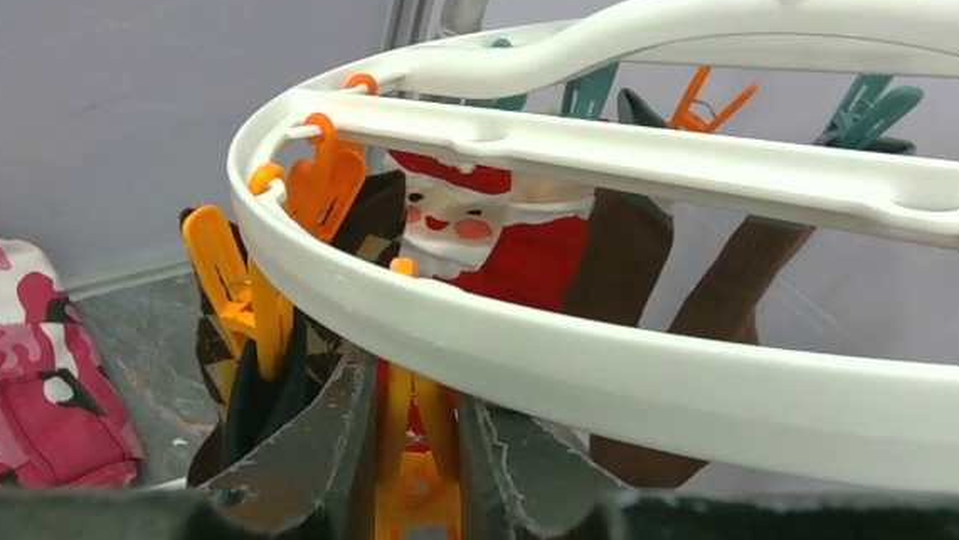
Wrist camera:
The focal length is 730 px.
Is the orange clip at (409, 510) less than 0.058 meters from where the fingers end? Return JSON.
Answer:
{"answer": true}
